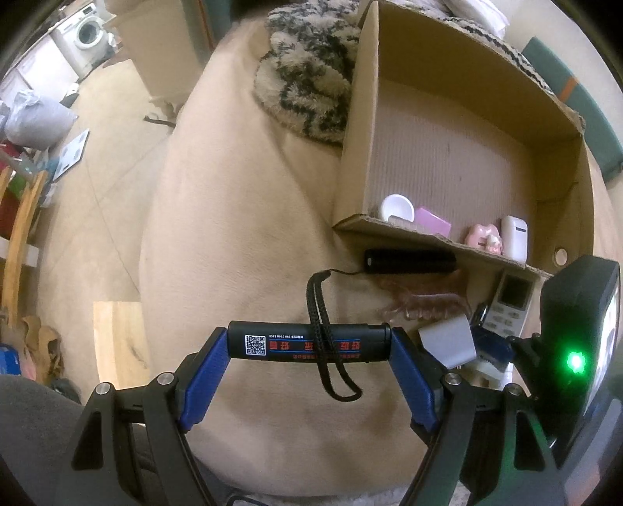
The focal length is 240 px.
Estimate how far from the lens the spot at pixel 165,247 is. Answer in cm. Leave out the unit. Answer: 18
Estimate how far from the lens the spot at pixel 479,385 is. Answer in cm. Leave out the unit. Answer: 17
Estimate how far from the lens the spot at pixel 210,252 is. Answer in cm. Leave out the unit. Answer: 19
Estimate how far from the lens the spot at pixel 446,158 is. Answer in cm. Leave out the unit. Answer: 20
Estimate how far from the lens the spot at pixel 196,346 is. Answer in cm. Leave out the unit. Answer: 17
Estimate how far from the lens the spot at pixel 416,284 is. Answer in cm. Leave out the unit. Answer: 19
